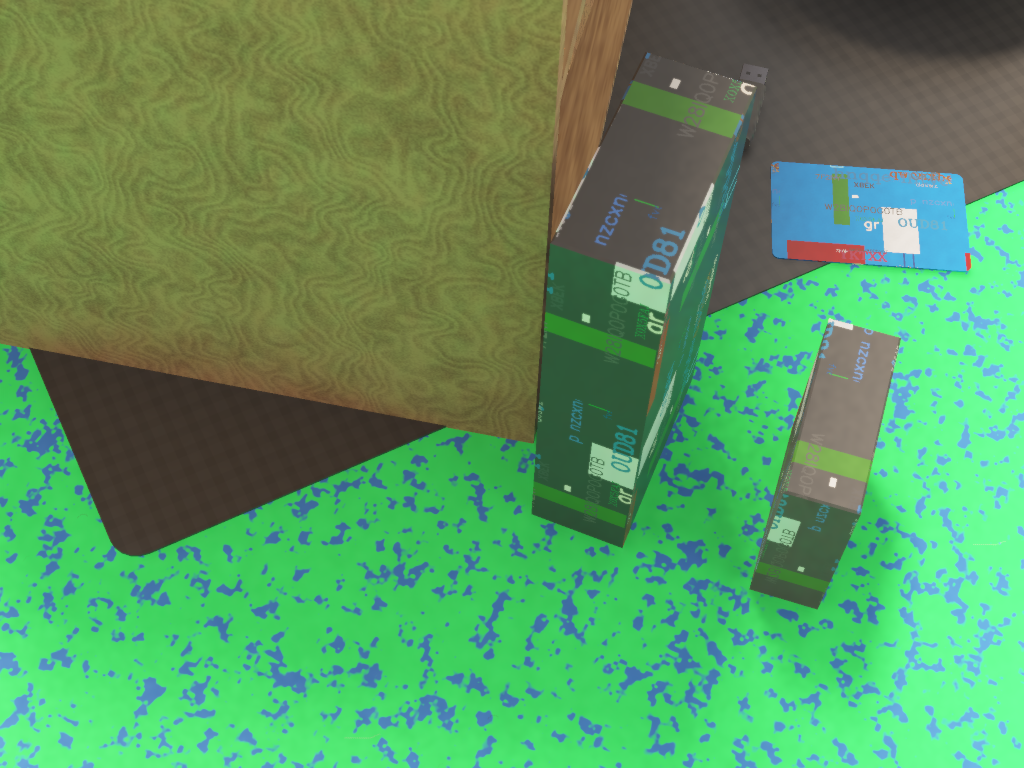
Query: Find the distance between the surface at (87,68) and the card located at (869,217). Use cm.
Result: 35.4 cm
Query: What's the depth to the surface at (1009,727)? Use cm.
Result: 57.6 cm
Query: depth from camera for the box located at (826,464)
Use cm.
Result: 54.1 cm
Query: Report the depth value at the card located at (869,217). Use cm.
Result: 69.6 cm
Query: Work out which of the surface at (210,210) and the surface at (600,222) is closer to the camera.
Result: the surface at (600,222)
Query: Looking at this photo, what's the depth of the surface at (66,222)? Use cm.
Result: 56.8 cm
